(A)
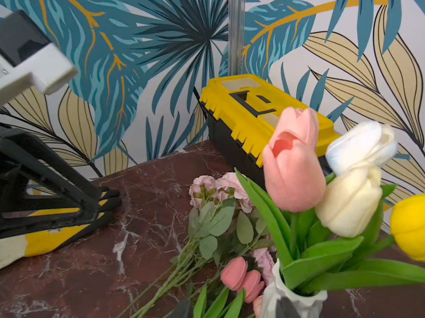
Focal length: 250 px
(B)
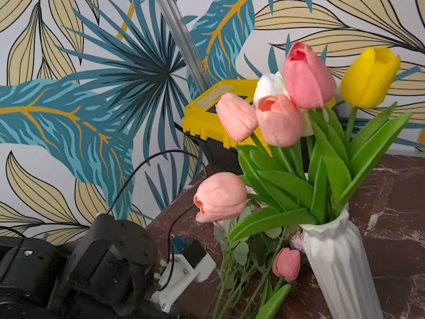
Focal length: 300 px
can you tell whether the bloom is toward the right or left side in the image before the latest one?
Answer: Right
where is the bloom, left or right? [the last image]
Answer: Right
